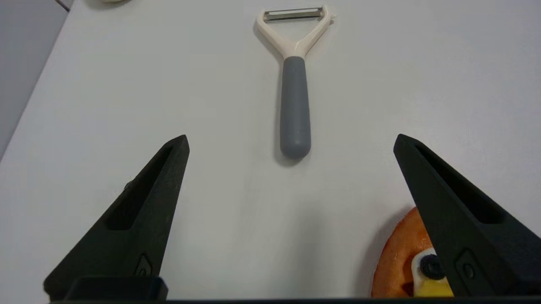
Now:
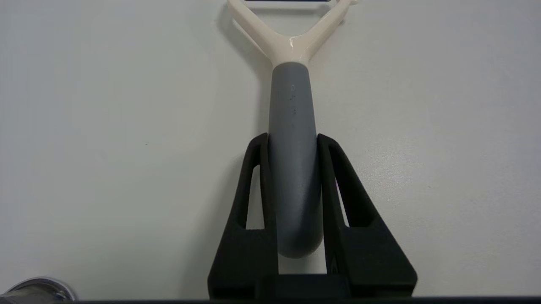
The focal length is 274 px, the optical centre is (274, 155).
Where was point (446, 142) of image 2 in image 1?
[384, 101]
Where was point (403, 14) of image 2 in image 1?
[364, 18]
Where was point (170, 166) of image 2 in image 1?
[216, 121]
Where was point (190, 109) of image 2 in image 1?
[226, 88]
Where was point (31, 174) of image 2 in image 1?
[143, 127]
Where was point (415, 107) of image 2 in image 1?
[365, 80]
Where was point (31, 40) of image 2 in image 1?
[136, 52]
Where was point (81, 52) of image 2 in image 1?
[164, 57]
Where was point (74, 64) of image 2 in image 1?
[160, 64]
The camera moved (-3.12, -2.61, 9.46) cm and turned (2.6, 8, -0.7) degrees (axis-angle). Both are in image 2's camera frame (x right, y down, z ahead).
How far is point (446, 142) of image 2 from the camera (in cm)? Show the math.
In image 1: (384, 101)
Lens distortion: small
With the camera's turn undone = (384, 101) rotated by (-2.6, -8, 0.7) degrees = (342, 117)
Parallax in x = 342 - 446 = -104 px
Pixels from centre = 342 - 274 = 68 px
Depth = (focal length * move right - pixels from centre * move ahead) / parallax = (274 * (-3.12) - 68 * 9.46) / (-104) = (-854.88 - 643.28) / (-104) = -1498.16 / (-104) = 14.4 cm
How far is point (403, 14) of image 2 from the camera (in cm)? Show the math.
In image 1: (364, 18)
Lens distortion: small
With the camera's turn undone = (364, 18) rotated by (-2.6, -8, 0.7) degrees = (323, 38)
Parallax in x = 323 - 403 = -80 px
Pixels from centre = 323 - 274 = 49 px
Depth = (focal length * move right - pixels from centre * move ahead) / parallax = (274 * (-3.12) - 49 * 9.46) / (-80) = (-854.88 - 463.54) / (-80) = -1318.42 / (-80) = 16.5 cm
